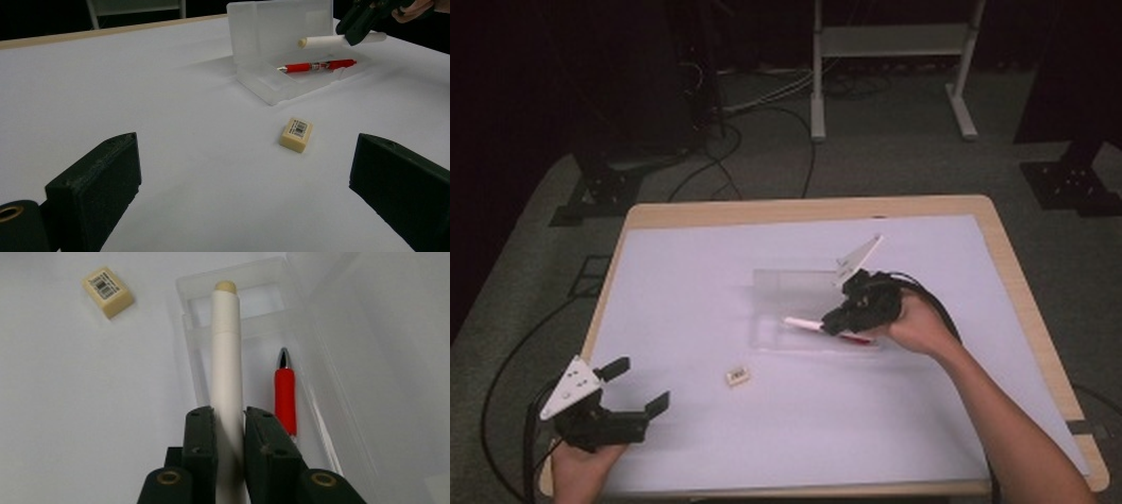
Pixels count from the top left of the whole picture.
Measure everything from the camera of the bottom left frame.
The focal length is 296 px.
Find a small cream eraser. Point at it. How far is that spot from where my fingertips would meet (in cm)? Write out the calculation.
Where the fingertips would meet: at (222, 426), depth ≈ 11.2 cm
Small cream eraser: at (109, 291), depth ≈ 19.9 cm
Ahead = object depth - fingertip depth = 19.9 - 11.2 = 8.7 cm
Right of the fingertips ≈ -7.0 cm
Down from the fingertips ≈ -8.6 cm
Straight-line distance = √(ahead² + right² + down²) = √(8.7² + (-7.0)² + (-8.6)²) = 14.1 cm
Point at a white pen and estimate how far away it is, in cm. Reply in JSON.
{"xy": [227, 348], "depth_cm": 9.7}
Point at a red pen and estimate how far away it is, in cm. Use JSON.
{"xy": [283, 399], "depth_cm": 15.8}
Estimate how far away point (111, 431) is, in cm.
17.6
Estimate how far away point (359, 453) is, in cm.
15.3
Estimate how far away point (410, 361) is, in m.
0.119
